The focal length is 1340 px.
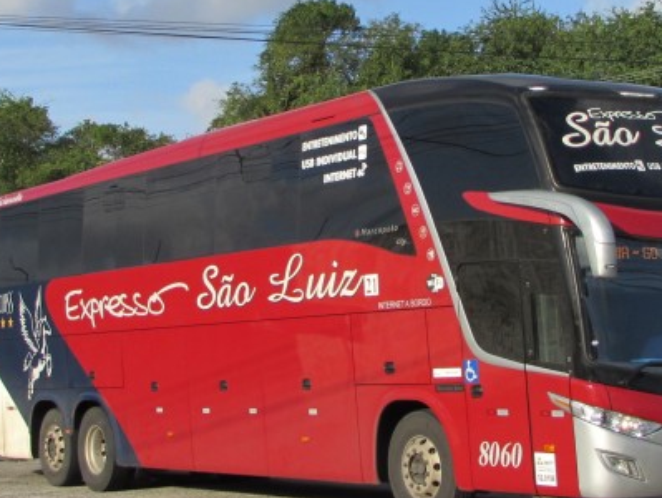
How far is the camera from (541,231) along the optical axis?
1092cm

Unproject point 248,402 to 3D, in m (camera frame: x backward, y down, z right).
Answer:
(-14.49, 1.64, -0.88)

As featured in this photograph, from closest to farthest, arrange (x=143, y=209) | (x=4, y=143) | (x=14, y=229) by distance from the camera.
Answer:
(x=143, y=209) → (x=14, y=229) → (x=4, y=143)

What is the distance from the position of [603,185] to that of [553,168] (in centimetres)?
45

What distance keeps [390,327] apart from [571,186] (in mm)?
2353

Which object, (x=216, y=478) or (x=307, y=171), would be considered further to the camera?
(x=216, y=478)

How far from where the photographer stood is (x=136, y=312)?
16484mm

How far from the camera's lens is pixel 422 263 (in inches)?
472

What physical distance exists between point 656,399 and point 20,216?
11332mm

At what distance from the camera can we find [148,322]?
53.3 feet

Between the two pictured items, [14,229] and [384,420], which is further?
[14,229]

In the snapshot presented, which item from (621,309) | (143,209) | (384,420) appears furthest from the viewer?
(143,209)

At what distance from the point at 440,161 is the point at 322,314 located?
2.22 metres

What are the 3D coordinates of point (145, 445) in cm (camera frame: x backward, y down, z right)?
(-1643, 237, -224)

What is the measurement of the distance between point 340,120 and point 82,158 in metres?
48.8

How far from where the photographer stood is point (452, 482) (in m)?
11.7

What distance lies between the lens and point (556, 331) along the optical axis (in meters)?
10.8

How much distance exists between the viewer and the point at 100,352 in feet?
56.8

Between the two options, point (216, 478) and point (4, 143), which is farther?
point (4, 143)

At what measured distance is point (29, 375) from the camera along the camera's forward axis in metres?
19.0

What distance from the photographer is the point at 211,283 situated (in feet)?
49.4

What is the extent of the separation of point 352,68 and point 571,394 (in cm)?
4440

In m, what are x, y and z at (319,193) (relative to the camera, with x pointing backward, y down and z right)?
(-13.42, -0.56, -0.12)
